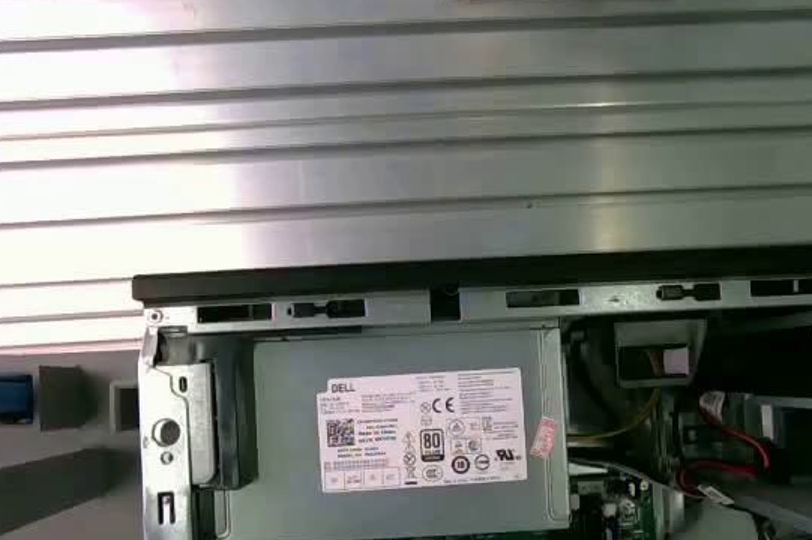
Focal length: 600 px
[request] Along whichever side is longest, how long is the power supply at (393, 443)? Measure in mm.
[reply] Around 115 millimeters, longest side.
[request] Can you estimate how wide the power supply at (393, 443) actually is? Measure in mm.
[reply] The power supply at (393, 443): about 77 millimeters.
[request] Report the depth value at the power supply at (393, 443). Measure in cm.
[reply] It's about 22.2 centimeters away.
